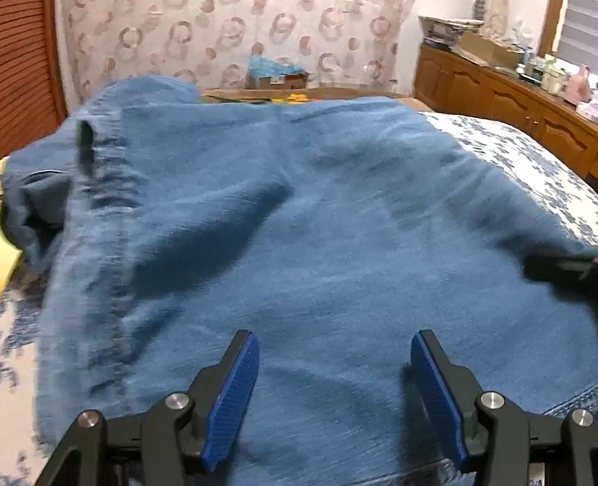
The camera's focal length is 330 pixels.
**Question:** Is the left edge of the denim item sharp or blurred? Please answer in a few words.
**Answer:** It is somewhat blurred.

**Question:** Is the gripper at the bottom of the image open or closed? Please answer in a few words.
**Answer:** The gripper is open.

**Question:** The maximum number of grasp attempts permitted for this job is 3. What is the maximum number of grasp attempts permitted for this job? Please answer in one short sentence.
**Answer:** The maximum number of grasp attempts permitted is 3.

**Question:** Would you say the spot at x=523, y=97 sits under 240 cm away from the camera? True or false?
**Answer:** true

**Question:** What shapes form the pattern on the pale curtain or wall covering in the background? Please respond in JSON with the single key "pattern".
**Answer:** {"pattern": "circles and rings"}

**Question:** Give me the direct distance from point x=319, y=70 to the spot at x=523, y=97.
**Answer:** around 127.3 cm

**Question:** Guess how far point x=359, y=88 is from the lens.
**Answer:** around 203.0 cm

**Question:** Point x=323, y=175 closer than 30 cm to the lens? True or false?
**Answer:** true

